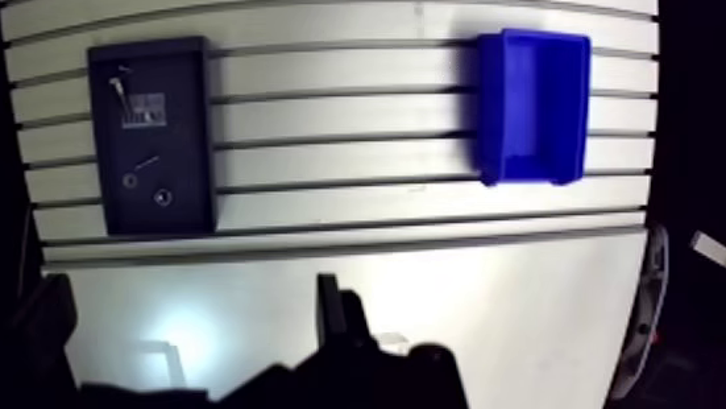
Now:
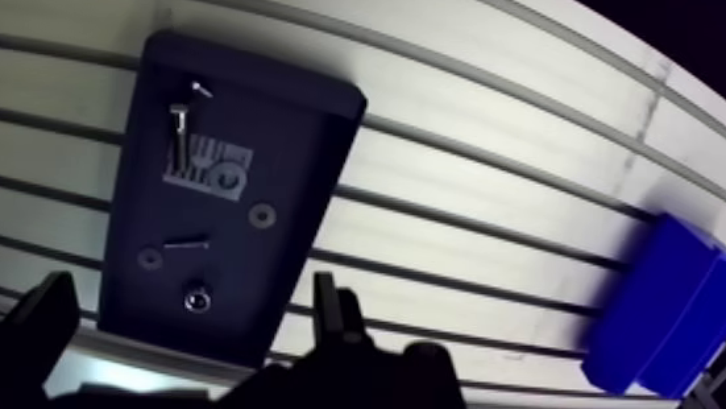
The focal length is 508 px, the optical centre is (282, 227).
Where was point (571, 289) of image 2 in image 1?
[432, 118]
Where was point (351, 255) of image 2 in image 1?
[247, 139]
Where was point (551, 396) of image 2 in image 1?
[482, 222]
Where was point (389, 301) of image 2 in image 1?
[289, 165]
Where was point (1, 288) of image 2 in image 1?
[52, 242]
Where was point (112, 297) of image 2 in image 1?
[116, 216]
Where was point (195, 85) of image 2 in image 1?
[120, 67]
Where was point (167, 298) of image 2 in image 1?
[147, 204]
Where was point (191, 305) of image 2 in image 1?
[161, 201]
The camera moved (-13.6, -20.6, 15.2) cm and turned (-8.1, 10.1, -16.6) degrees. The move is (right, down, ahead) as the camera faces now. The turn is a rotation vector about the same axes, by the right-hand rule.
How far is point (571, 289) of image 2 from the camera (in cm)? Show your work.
In image 1: (432, 118)
Lens distortion: too large to triangulate
Depth: about 37.3 cm
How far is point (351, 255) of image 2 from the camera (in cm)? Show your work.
In image 1: (247, 139)
Lens distortion: small
Corrected for the turn = (247, 139) rotated by (8.1, -10.1, 16.6) degrees = (193, 40)
Shift in y = 40 - 255 = -215 px
Pixels from centre = 40 - 227 = -187 px
Depth = (focal length * move down - pixels from centre * move ahead) / shift = (508 * (-20.6) - (-187) * 15.2) / (-215) = (-10464.8 - (-2842.4)) / (-215) = -7622.4 / (-215) = 35.5 cm
